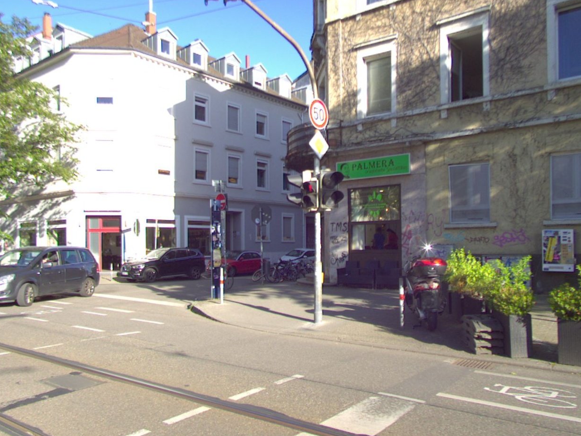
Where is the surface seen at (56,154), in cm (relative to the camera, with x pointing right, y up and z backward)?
(-1351, 355, -2702)

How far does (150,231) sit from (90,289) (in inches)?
685

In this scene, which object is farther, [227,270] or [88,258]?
[227,270]

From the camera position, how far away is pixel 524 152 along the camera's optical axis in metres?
12.7

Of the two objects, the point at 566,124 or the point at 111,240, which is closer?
the point at 566,124

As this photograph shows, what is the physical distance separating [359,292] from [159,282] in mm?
12262

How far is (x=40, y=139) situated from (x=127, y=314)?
15.6 m

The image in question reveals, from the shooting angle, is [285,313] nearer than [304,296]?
Yes

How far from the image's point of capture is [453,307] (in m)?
8.49

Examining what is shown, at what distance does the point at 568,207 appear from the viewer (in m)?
12.1

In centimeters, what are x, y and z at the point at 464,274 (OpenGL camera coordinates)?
(312, -99, -852)

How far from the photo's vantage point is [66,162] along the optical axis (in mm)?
26146

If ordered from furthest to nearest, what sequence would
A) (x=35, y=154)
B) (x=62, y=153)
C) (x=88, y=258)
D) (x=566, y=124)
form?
(x=62, y=153) > (x=35, y=154) > (x=88, y=258) > (x=566, y=124)

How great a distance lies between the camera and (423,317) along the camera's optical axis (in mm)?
8402

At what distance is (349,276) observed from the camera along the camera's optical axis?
14717 millimetres

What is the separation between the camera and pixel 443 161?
13855 millimetres

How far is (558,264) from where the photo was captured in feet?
38.7

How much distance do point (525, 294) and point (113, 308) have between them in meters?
9.82

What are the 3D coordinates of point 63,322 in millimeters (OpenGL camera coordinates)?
(-4742, -2117, -9618)

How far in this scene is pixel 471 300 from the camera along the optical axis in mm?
8128

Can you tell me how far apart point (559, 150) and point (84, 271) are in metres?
14.2

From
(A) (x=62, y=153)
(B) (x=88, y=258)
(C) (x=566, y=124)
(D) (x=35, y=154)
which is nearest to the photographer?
(C) (x=566, y=124)

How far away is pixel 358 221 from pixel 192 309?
6.08 m
